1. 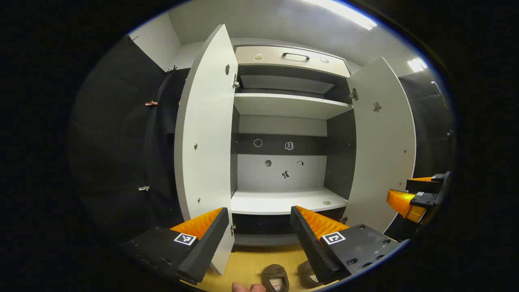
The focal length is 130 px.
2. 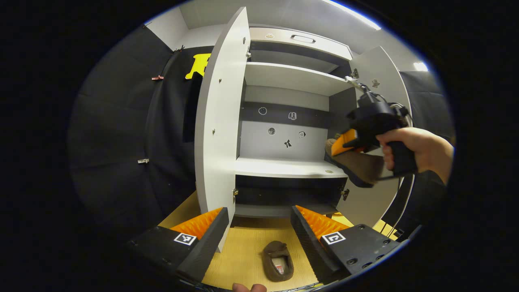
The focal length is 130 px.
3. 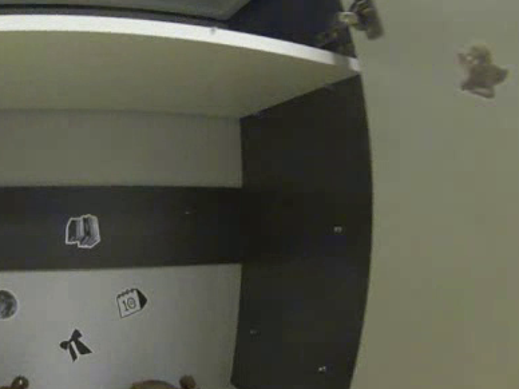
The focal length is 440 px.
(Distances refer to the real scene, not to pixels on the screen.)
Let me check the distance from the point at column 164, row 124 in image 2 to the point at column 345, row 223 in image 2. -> Approximately 1383 millimeters.
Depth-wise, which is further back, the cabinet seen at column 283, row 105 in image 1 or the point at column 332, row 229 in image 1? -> The cabinet seen at column 283, row 105 in image 1.
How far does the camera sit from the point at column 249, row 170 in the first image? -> Approximately 669 millimeters.
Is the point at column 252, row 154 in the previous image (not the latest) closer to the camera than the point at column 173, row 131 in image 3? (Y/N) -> N.
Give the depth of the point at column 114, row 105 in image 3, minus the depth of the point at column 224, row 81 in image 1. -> 212 millimeters.
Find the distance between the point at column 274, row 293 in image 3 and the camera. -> Approximately 526 millimeters.
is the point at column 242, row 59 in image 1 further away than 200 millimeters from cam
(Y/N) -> Y.
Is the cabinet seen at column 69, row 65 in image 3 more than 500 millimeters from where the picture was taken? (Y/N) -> N.
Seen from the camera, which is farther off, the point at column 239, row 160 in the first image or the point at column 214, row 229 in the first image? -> The point at column 239, row 160 in the first image.
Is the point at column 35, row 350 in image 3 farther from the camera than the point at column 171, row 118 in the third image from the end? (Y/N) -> N.
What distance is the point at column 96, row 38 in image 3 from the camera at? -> Approximately 307 millimeters.
